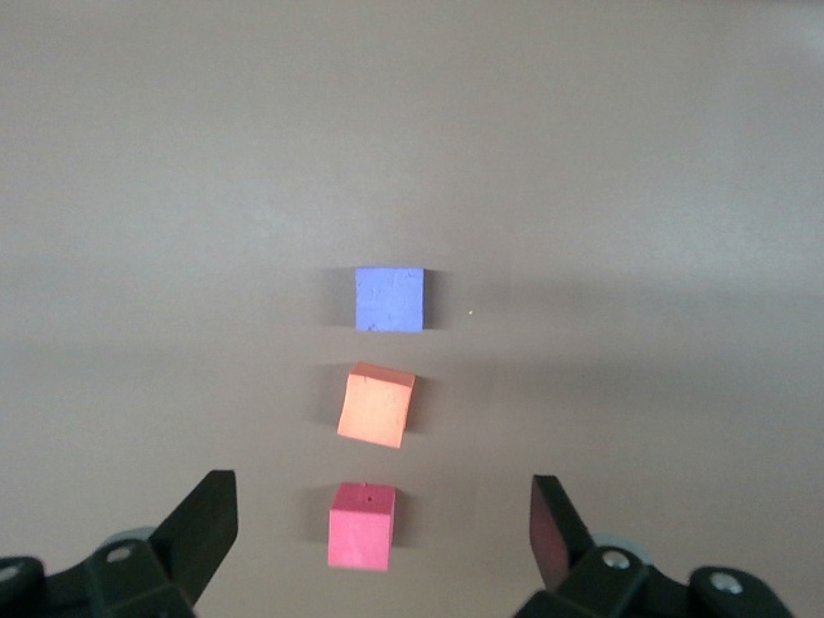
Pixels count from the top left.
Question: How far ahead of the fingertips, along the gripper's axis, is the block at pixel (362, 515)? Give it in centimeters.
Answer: About 30.5 cm.

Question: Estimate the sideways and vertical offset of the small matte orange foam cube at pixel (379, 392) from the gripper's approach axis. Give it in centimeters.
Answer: 2.5 cm to the left and 3.7 cm down.

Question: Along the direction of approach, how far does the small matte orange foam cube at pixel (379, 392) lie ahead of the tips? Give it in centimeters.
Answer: About 30.4 cm.

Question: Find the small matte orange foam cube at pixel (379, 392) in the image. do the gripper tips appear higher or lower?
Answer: Lower.

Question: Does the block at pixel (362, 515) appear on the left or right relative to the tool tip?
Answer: Left.

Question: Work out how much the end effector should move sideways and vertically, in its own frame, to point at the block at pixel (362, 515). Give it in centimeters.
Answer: 4.2 cm to the left and 16.0 cm down.

